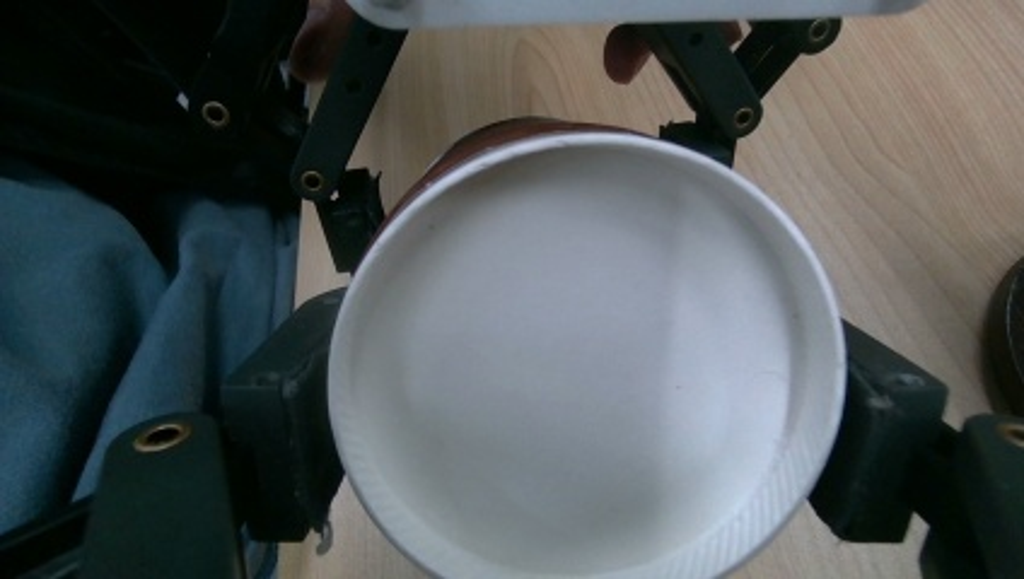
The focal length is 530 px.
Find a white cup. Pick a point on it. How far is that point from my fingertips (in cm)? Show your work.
Where the fingertips would meet: pixel (551, 329), depth ~ 11.2 cm
White cup: pixel (580, 363), depth ~ 7.2 cm
Ahead = object depth - fingertip depth = 7.2 - 11.2 = -4.0 cm
Right of the fingertips ~ 0.1 cm
Down from the fingertips ~ 0.2 cm
Distance = sqrt(ahead**2 + right**2 + down**2) = sqrt((-4.0)**2 + 0.1**2 + 0.2**2) = 4.0 cm
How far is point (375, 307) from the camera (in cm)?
6.9
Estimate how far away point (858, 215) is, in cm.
19.3
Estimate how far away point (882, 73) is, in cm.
21.9
